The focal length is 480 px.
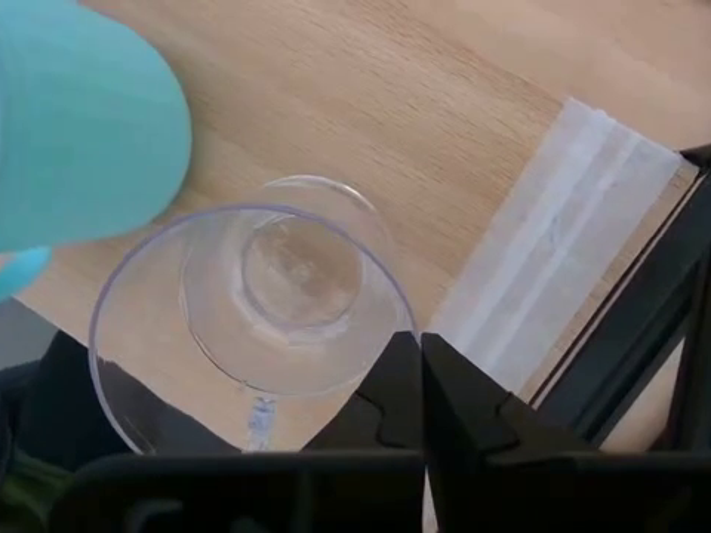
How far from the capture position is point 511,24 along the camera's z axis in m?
0.299

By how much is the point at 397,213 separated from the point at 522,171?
47 mm

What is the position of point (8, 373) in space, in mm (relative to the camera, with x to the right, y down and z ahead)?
(-583, 181, 833)

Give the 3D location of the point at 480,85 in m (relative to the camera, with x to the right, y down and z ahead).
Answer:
(0.044, -0.063, 0.164)

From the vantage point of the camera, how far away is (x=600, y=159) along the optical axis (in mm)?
157

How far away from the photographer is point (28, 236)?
14.5 centimetres

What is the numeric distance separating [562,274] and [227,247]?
4.92 inches

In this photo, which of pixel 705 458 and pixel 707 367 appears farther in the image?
pixel 707 367

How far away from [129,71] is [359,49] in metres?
0.077

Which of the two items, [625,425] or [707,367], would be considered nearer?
[707,367]

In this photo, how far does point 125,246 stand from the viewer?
22.2 cm

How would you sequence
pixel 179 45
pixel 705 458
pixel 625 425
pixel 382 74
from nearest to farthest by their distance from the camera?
pixel 705 458 < pixel 382 74 < pixel 179 45 < pixel 625 425

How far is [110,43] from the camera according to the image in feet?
0.508

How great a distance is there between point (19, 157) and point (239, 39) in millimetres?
96

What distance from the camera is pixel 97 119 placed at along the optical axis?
14.3 centimetres

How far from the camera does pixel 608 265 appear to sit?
163 mm

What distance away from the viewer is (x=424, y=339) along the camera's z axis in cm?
10.1
